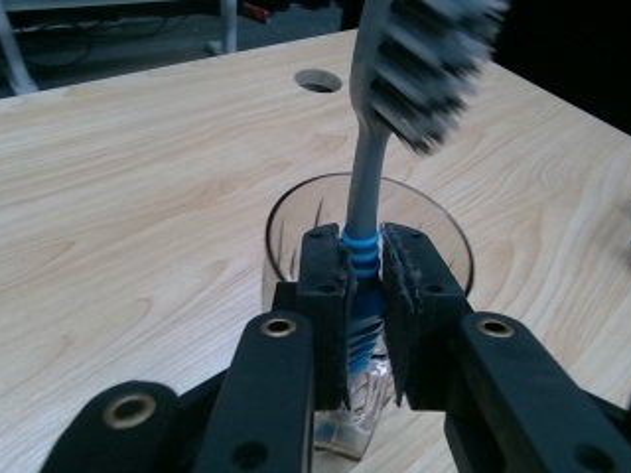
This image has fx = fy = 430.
Operator: The spot at <194, 261> or the spot at <351, 115>: which one is nearer the camera?
Robot: spot at <194, 261>
Operator: What's the camera's distance to the spot at <348, 259>? Give it in mm.
Robot: 93
Operator: Depth-wise, which is further back, the spot at <133, 54> or the spot at <184, 213>?
Robot: spot at <133, 54>
Operator: Please report the distance between the lens and the spot at <271, 337>. Give it in mm.
Robot: 70
Operator: What depth would a depth sensor at the camera report for the spot at <60, 152>? Give it in mm.
Robot: 308
Operator: Please estimate how far the spot at <184, 213> lies from the spot at <194, 261>. Give it in mm.
Robot: 42
